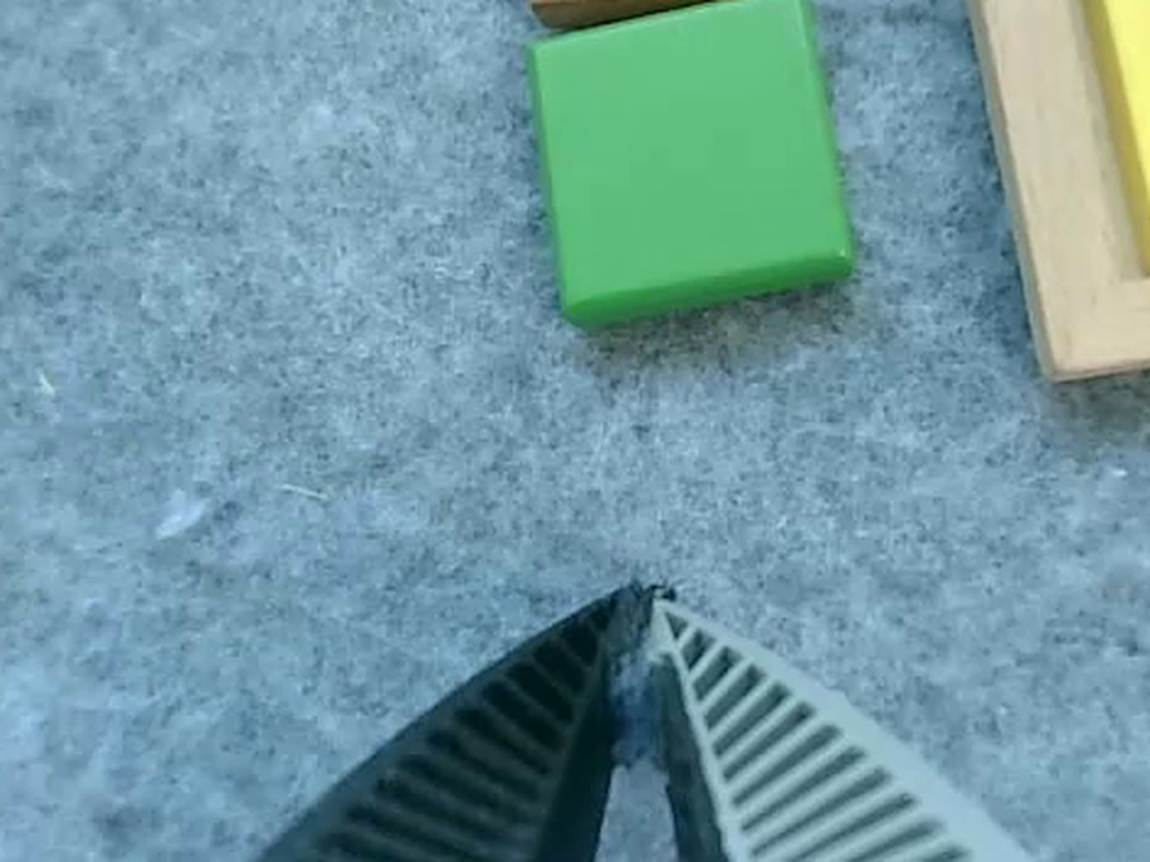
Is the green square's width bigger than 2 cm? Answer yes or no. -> Yes
